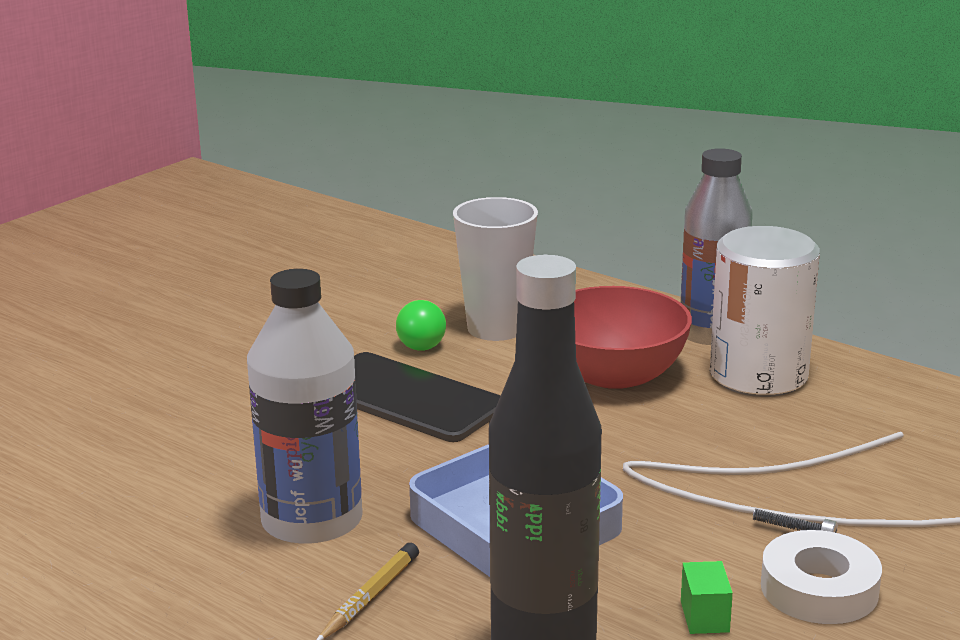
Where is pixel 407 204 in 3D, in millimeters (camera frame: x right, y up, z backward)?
(-186, 296, -3870)

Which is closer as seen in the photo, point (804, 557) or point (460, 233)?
point (804, 557)

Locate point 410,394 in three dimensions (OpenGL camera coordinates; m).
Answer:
(-0.051, -0.055, -1.111)

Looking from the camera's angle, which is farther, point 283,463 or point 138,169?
point 138,169

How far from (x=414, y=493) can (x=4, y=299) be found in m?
0.513

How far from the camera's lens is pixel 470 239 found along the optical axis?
3.838 ft

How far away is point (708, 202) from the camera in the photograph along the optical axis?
1.155 metres

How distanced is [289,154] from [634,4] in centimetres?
113.4

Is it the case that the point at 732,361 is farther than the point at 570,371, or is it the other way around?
the point at 732,361

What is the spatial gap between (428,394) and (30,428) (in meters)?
0.288

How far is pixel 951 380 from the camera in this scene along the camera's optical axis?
3.734ft

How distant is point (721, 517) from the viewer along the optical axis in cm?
97.1

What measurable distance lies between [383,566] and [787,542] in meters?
0.244

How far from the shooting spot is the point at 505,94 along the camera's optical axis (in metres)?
4.735

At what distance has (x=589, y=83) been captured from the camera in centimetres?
464.7

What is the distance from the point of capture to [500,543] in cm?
81.0

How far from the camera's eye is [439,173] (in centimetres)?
408.0
